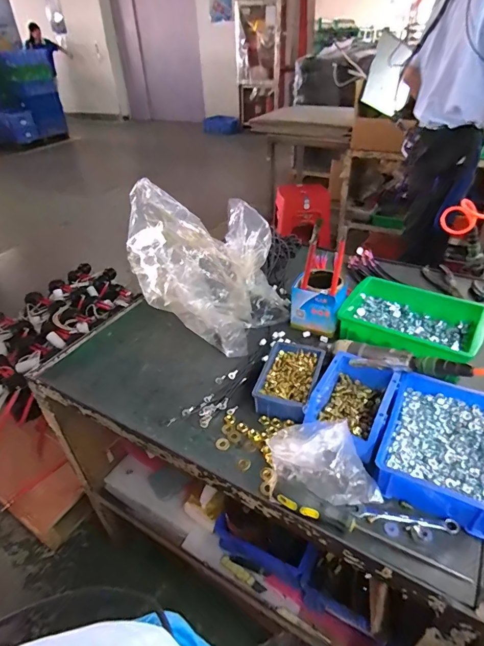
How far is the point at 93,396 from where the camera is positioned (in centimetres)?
70.2

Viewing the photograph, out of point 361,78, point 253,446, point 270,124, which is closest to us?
point 253,446

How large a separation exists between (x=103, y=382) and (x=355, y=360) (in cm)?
45.9

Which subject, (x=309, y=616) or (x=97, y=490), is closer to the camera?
(x=309, y=616)

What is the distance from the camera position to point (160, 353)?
76.7cm

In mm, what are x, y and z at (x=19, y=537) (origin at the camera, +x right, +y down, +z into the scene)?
(-696, 671, 1205)

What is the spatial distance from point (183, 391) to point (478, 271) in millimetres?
849

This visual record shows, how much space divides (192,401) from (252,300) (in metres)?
0.272

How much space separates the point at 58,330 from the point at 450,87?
1.671 meters

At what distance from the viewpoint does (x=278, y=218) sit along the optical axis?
85.91 inches

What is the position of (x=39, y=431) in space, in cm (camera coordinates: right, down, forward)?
(-73.3, 39.0, 139.0)

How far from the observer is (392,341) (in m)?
0.722

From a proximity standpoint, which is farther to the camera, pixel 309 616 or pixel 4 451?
pixel 4 451

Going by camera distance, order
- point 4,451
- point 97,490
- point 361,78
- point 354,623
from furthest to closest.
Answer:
point 361,78, point 4,451, point 97,490, point 354,623

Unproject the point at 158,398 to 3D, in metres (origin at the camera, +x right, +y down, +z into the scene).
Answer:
(-0.152, 0.138, 0.702)

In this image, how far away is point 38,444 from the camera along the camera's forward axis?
139.3cm

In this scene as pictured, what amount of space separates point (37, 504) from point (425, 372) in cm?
123.4

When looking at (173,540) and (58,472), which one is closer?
(173,540)

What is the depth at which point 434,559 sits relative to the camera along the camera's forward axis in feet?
1.502

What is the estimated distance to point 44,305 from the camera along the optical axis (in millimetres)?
1794

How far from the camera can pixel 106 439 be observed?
102.6cm

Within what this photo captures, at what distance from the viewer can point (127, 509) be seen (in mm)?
931

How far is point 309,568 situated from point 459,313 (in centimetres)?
58.6
